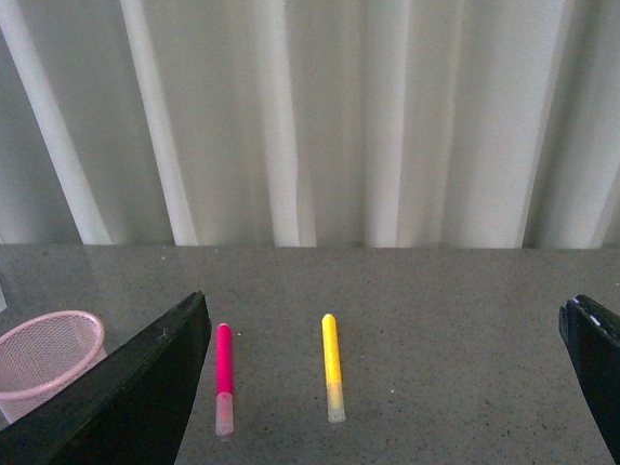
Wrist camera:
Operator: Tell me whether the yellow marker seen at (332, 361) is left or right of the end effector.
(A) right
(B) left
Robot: B
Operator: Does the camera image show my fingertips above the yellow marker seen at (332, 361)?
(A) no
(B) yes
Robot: B
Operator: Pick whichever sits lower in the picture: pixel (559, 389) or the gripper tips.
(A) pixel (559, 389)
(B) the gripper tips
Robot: A
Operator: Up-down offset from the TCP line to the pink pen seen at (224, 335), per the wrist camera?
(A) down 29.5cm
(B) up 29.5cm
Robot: A
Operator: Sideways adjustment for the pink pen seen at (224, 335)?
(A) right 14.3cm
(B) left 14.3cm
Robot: B
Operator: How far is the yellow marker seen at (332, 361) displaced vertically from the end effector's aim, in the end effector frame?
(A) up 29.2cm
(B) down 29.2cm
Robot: B
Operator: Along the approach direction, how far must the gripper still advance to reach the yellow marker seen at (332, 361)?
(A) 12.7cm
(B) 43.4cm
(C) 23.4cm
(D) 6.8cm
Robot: C
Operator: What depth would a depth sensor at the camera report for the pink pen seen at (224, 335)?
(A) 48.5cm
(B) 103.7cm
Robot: A
